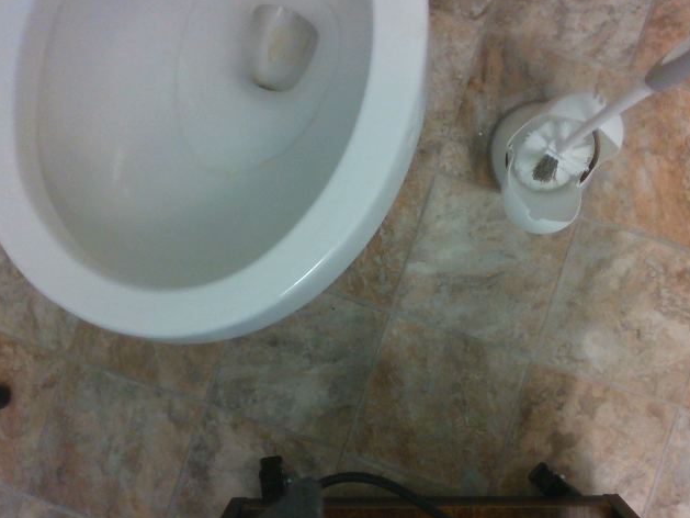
Let me know whether the toilet brush @ 555,149 is farther from the camera than 70 inches. (yes/no)
Answer: No.
Let me know whether pixel 25,180 is farther from the camera than 9 inches. (yes/no)
Answer: Yes.
Let me know whether pixel 123,387 is farther from the camera than 50 inches. (yes/no)
Answer: No.
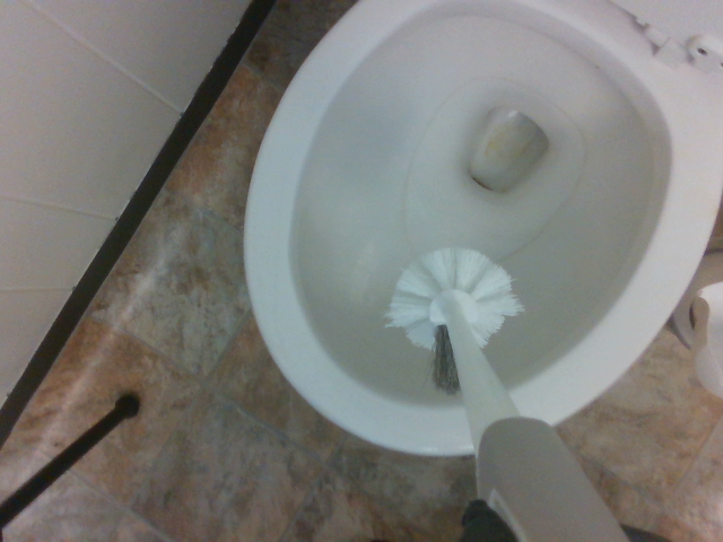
Let me know whether pixel 521,116 is farther from the camera than 70 inches. (yes/no)
Answer: No.
Let me know whether the inner wall @ 339,243 is farther from the camera than 10 inches. (yes/no)
Answer: Yes.
Let me know whether pixel 94,236 is farther from the camera than 50 inches. (yes/no)
Answer: No.
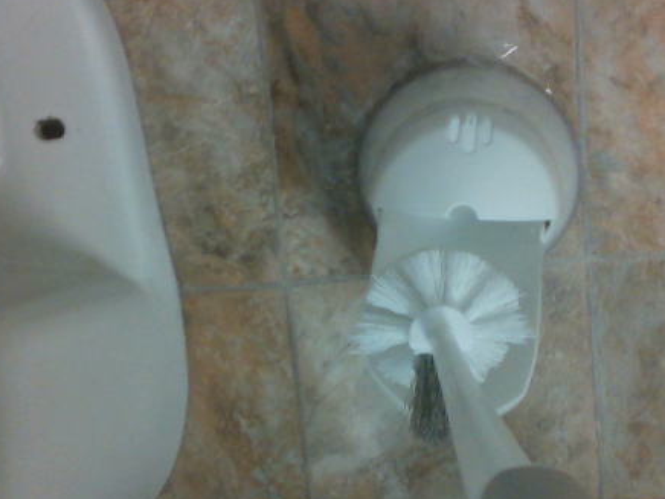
Let me know whether the holder @ 469,159 is farther from the camera than 9.9 inches. (yes/no)
Answer: Yes.
Let me know whether pixel 659,453 is farther from the camera than 50 inches. (yes/no)
Answer: No.
Let me know whether pixel 148,284 is farther from the camera than 53 inches. (yes/no)
Answer: No.
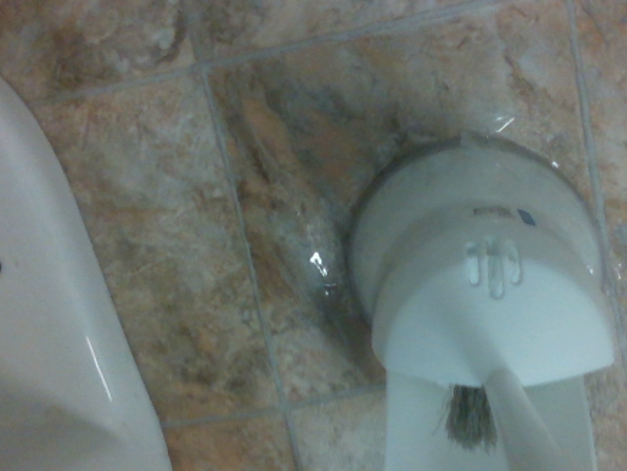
Let me know whether the holder @ 491,274 is farther from the camera than 20 inches. (yes/no)
Answer: No.
Let me know whether pixel 300,128 is farther from the camera than 10 inches. (yes/no)
Answer: Yes.
Let me know whether pixel 299,458 is farther from the camera than 40 inches. (yes/no)
Answer: No.
